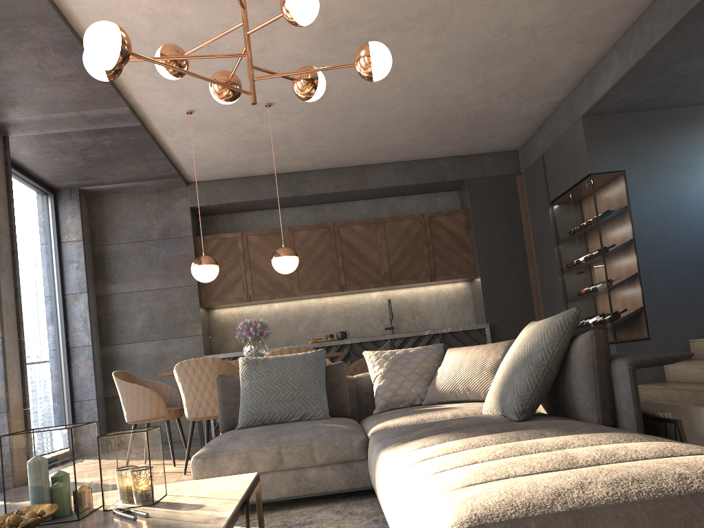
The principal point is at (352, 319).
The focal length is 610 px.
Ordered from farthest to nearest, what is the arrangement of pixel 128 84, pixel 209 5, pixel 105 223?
pixel 105 223 → pixel 128 84 → pixel 209 5

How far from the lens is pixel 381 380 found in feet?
11.8

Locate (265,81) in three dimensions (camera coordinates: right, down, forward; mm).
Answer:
(-712, -1966, 5011)

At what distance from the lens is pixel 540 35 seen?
4779mm

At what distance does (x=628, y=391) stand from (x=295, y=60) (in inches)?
147

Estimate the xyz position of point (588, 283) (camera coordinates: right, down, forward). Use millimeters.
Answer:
(2367, -360, 6068)

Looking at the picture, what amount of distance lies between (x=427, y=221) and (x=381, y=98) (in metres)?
2.22

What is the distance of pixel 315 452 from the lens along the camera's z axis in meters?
2.87

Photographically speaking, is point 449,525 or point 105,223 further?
point 105,223

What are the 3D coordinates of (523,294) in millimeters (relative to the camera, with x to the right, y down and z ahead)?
(2083, -304, 7373)

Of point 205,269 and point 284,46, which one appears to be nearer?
point 284,46

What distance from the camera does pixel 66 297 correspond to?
22.3 feet

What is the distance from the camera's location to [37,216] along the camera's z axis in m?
6.46

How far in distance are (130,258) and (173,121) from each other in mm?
2206

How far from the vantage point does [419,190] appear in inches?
306

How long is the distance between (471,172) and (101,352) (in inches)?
194

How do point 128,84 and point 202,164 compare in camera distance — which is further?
point 202,164

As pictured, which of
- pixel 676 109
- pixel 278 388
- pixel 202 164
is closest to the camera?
pixel 278 388

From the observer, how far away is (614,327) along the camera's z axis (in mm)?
5662

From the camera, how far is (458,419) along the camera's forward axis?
2535 millimetres

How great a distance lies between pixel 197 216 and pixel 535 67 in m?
4.41

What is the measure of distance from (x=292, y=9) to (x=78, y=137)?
136 inches

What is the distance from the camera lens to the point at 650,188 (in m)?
5.78
